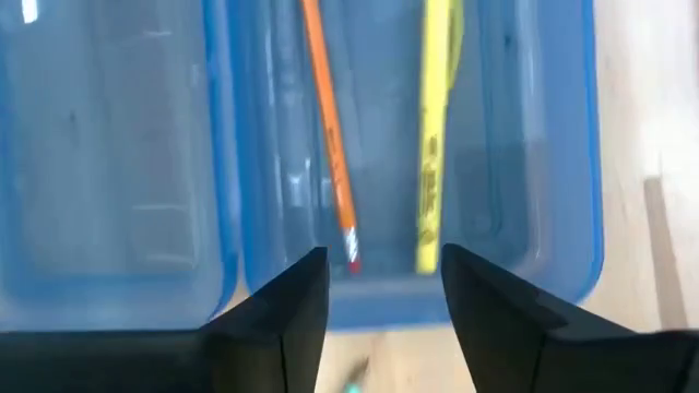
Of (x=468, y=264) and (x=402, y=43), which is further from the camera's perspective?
(x=402, y=43)

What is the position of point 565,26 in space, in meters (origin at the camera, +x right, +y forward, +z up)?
(0.096, 0.159, 0.079)

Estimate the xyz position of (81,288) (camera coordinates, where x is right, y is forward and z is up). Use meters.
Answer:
(-0.128, 0.164, -0.042)

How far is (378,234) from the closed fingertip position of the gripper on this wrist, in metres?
0.054

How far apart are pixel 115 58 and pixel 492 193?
18.5 centimetres

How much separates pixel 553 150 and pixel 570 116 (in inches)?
0.70

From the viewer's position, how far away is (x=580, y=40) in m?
0.159

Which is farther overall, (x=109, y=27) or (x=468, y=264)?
(x=109, y=27)

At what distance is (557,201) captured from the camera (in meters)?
0.160

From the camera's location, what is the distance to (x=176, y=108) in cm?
16.2

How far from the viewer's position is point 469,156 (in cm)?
16.2

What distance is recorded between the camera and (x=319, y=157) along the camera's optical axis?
0.534 ft

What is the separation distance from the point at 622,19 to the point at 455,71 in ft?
0.260

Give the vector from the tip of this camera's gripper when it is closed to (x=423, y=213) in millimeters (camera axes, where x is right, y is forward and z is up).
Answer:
(20, 44, 13)

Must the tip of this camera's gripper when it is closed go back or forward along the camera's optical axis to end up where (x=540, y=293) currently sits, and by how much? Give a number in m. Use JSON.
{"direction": "back", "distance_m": 0.037}

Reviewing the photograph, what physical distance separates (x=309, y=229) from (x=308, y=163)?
0.101ft

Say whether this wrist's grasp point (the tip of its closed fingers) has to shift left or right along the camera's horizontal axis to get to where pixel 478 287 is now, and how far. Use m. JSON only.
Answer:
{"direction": "right", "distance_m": 0.019}

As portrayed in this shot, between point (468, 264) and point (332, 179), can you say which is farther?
point (332, 179)

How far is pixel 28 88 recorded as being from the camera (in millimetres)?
163

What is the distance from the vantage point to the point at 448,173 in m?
0.163

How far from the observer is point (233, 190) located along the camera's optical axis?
16.2cm

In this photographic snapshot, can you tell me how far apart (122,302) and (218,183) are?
0.238 feet

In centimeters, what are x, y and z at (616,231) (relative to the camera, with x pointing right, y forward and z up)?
(12.2, 16.3, -1.5)

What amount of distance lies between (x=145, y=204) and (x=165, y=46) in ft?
0.242

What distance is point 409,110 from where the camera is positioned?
16.2 centimetres
